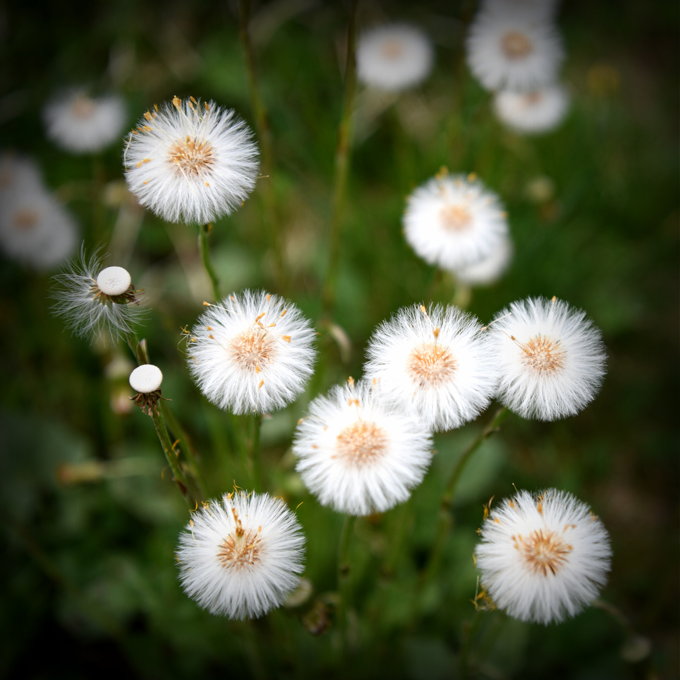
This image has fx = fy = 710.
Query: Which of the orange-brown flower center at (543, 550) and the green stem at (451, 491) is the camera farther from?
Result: The green stem
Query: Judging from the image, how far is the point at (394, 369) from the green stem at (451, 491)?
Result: Roughly 2.2 inches
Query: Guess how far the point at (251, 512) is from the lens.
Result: Roughly 7.2 inches
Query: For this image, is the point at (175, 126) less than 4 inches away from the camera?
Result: No
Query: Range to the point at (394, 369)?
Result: Roughly 7.5 inches
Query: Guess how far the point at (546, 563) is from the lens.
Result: Roughly 7.1 inches
